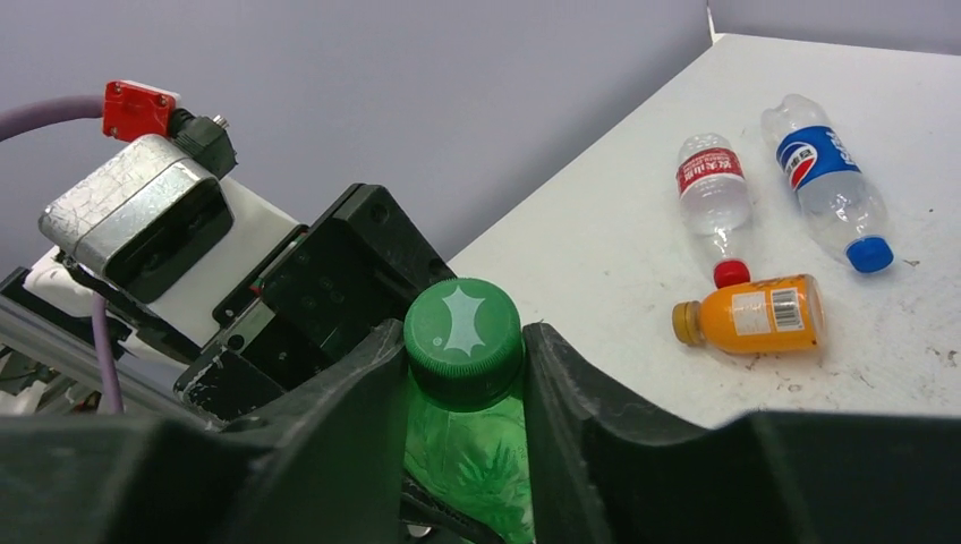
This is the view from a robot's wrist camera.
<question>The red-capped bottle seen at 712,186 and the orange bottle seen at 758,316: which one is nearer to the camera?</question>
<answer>The orange bottle is nearer the lens.</answer>
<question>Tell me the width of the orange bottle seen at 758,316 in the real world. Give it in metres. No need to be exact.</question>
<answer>Somewhere near 0.06 metres.</answer>
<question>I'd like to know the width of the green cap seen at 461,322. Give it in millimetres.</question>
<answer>Close to 27 millimetres.</answer>
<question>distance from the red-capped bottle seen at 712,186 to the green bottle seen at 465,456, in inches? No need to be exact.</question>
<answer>Roughly 19 inches in a straight line.</answer>
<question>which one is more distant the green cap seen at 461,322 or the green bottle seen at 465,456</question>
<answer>the green bottle</answer>
